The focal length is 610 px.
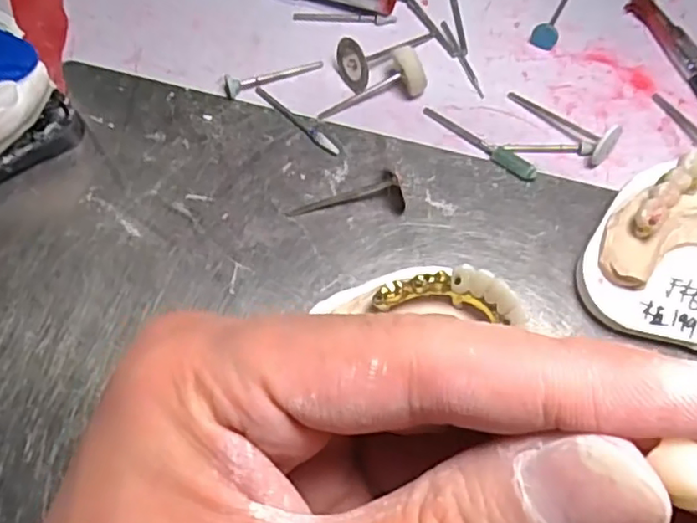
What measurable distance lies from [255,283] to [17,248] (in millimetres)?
93

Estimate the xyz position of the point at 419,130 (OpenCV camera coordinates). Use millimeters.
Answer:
(29, -54, 253)

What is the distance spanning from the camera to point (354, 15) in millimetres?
278

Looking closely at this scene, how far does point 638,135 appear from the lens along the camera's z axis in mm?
251

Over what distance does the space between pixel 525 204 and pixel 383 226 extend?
0.056 metres

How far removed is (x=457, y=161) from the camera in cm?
24.6

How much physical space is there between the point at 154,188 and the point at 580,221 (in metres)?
0.167

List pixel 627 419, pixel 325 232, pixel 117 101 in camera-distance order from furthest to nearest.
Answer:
pixel 117 101 → pixel 325 232 → pixel 627 419

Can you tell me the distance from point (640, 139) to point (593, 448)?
0.679 feet

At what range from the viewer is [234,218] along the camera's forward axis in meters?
0.237

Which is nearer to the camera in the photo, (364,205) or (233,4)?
(364,205)

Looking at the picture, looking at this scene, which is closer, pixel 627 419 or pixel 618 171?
pixel 627 419

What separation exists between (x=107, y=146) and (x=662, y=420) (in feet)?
0.772

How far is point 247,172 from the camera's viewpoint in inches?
9.70

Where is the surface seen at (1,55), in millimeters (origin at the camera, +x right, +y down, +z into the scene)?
(-135, -80, 240)

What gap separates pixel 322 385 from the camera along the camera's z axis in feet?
0.293

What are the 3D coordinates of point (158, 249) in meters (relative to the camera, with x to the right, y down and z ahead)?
(-0.072, -0.004, 0.233)

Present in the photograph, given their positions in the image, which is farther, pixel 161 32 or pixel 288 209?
pixel 161 32

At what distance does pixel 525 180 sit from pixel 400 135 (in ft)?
0.176

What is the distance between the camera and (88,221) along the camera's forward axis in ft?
0.783

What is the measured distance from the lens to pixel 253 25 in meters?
0.279

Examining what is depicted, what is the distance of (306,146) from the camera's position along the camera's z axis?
0.821ft

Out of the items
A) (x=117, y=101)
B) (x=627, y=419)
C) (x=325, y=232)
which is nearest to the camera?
(x=627, y=419)
